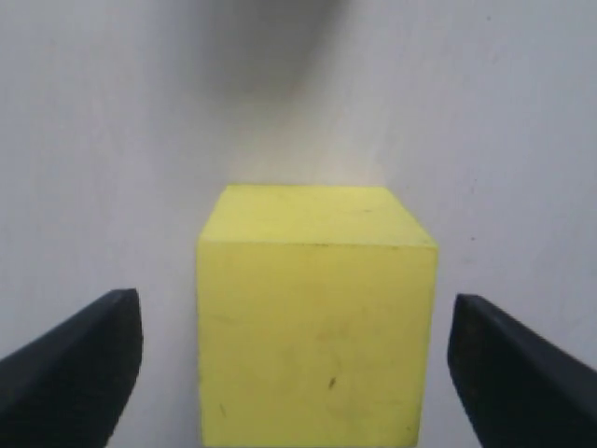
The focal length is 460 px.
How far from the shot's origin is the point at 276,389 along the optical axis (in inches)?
4.60

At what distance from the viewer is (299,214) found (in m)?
0.131

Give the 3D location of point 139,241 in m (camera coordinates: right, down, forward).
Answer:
(-0.058, 0.014, 0.171)

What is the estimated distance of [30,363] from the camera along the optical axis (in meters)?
0.080

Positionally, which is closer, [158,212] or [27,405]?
[27,405]

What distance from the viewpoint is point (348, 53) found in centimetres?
15.6

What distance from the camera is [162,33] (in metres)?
0.153

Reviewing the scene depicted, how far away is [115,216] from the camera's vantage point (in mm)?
169

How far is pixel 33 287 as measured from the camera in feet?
0.574

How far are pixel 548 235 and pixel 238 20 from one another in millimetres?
136

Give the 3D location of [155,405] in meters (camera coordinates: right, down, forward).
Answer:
(-0.058, 0.083, 0.189)

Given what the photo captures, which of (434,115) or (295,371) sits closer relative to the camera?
(295,371)

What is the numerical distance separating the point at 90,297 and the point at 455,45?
160mm

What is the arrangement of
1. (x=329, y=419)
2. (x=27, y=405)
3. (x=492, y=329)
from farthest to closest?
(x=329, y=419) → (x=492, y=329) → (x=27, y=405)

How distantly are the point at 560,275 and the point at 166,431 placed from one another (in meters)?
0.170

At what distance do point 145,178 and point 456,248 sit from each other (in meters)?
0.118

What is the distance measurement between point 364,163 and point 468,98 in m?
0.042

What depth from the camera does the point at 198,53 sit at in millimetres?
155

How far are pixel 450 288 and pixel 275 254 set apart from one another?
0.097 meters

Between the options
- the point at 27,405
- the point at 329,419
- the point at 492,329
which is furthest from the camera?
the point at 329,419

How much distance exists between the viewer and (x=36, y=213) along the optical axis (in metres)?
0.168

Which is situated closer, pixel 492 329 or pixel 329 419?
pixel 492 329

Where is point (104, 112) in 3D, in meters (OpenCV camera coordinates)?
(-0.066, -0.031, 0.159)
